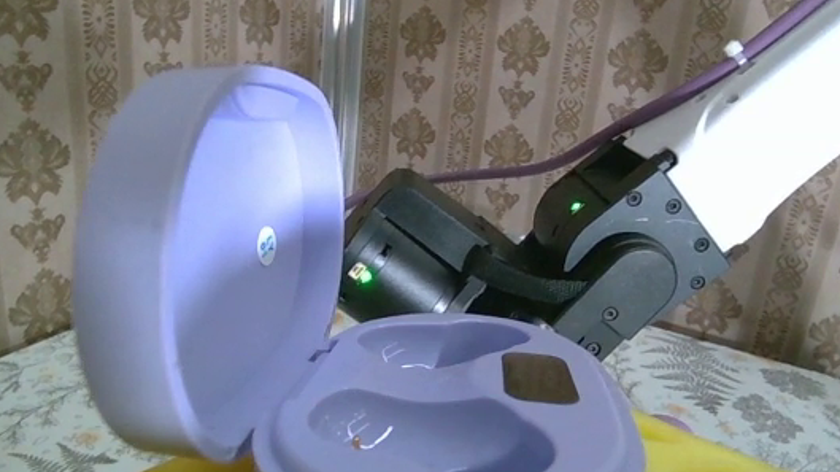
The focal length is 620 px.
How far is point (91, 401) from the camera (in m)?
0.479
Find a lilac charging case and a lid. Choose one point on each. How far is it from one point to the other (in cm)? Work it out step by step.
Lilac charging case: pixel (450, 455), depth: about 6.3 cm
Lid: pixel (210, 236), depth: about 6.9 cm
Offset across the image: about 3.5 cm
Depth offset = 6.9 - 6.3 = 0.6 cm
Total distance = sqrt(offset across the image^2 + depth offset^2) = sqrt(3.5^2 + 0.6^2) = 3.6 cm
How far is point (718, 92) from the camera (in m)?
0.269
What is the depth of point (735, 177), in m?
0.259
